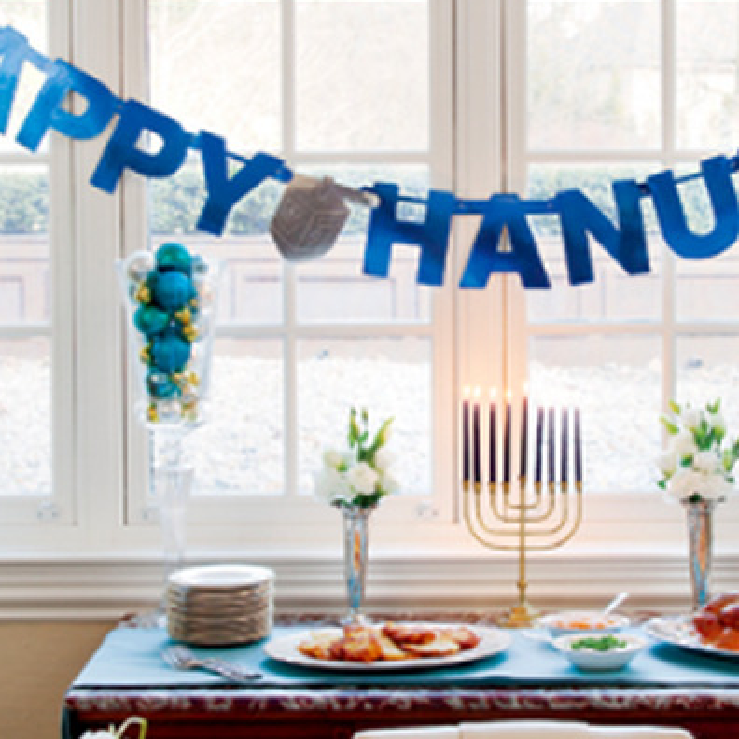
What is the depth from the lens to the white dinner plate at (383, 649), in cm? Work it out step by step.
Edge pixels: (264, 647), (505, 647)
Actual size parallel to the image plane ≈ 36.4 cm
Size in pixels = 505 - 264 = 241 px
Focal length ≈ 1800 px
Distance from the camera = focal length · actual size / size in pixels = 1800 · 36.4 / 241 = 271.9 cm
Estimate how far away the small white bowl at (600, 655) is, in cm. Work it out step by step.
Edge pixels: (553, 645), (648, 642)
Actual size parallel to the image plane ≈ 14.1 cm
Size in pixels = √((648 - 553)² + (645 - 642)²) = 95 px
Distance from the camera = focal length · actual size / size in pixels = 1800 · 14.1 / 95 = 267.2 cm
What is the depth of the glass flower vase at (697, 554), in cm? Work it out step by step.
Edge pixels: (699, 499), (699, 608)
Actual size parallel to the image plane ≈ 18.4 cm
Size in pixels = 608 - 499 = 109 px
Distance from the camera = focal length · actual size / size in pixels = 1800 · 18.4 / 109 = 303.9 cm
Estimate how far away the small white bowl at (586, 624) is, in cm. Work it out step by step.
Edge pixels: (540, 626), (631, 619)
Actual size parallel to the image plane ≈ 15.4 cm
Size in pixels = √((631 - 540)² + (626 - 619)²) = 91 px
Distance from the camera = focal length · actual size / size in pixels = 1800 · 15.4 / 91 = 304.6 cm
